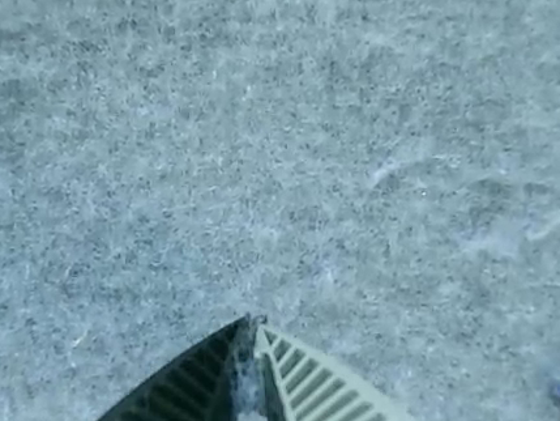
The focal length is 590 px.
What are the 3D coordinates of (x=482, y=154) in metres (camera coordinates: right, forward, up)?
(0.048, 0.141, 0.013)

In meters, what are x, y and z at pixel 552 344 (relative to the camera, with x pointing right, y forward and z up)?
(0.065, 0.138, -0.032)

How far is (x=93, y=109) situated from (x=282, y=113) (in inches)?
1.92

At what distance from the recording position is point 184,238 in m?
0.150

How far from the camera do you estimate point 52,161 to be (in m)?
0.155

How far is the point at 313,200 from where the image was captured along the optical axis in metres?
0.146

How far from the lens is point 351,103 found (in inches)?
5.70

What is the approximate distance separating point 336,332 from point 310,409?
0.158 ft

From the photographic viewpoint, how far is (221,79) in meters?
0.149

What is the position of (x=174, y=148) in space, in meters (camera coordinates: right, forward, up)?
(-0.027, 0.151, 0.016)

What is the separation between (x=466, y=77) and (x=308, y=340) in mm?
74

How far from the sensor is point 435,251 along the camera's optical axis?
0.466ft

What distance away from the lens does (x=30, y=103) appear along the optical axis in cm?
15.6

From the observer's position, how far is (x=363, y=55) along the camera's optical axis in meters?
0.144

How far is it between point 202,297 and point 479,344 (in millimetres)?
69

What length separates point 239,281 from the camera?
0.149m

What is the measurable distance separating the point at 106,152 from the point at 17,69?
32 millimetres
